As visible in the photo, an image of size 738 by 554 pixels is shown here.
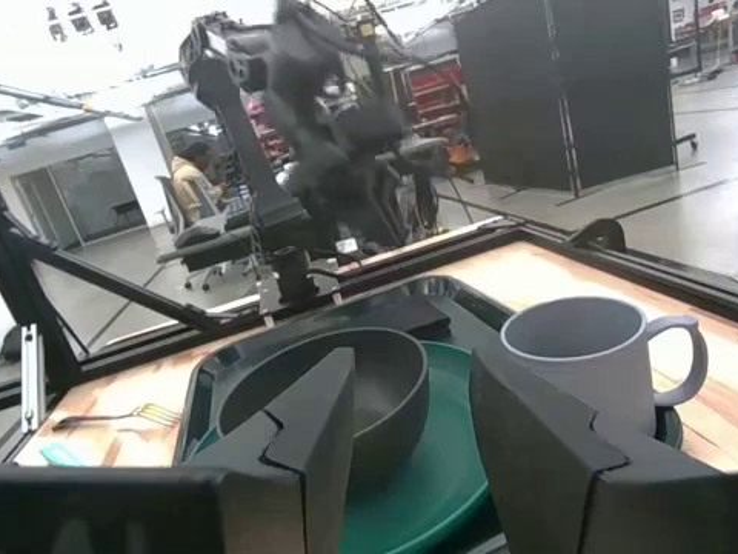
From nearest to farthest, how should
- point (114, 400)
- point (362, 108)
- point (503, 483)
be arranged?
1. point (503, 483)
2. point (362, 108)
3. point (114, 400)

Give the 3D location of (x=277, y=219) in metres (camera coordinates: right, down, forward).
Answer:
(-0.129, -0.081, 0.698)

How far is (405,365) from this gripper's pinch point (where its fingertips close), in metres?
0.276

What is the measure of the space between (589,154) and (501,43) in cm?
116.3

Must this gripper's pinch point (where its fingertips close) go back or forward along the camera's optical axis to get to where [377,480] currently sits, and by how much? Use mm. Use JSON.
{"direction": "forward", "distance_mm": 201}

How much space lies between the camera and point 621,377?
0.277 m

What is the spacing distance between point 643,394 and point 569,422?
0.254 metres

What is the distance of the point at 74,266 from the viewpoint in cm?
70.0

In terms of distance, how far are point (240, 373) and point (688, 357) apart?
0.466m

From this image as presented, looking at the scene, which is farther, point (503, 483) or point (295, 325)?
point (295, 325)

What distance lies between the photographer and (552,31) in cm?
373.9

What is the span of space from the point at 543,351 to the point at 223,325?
1.746 ft

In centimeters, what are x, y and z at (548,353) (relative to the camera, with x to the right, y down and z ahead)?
(12.4, 5.3, 34.5)

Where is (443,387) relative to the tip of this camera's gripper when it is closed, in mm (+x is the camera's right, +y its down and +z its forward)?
(53, 74, 312)

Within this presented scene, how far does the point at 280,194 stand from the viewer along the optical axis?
0.704 meters

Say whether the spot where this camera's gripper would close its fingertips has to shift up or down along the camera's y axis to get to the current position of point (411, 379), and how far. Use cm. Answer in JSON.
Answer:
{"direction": "down", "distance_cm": 5.8}

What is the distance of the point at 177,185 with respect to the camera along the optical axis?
3.227m

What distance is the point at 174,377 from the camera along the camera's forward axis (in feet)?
2.146

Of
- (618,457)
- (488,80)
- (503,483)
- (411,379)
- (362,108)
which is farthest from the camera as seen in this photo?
(488,80)

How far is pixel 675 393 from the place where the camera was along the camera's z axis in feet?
0.970

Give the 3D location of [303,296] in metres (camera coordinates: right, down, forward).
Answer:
(-0.101, 0.030, 0.765)

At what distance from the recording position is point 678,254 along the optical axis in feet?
9.470

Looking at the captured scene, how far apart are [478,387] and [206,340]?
70.7cm

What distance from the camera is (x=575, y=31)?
12.268ft

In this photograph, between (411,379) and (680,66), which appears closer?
(411,379)

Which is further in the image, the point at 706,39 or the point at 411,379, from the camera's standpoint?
the point at 706,39

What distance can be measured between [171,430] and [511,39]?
429.1cm
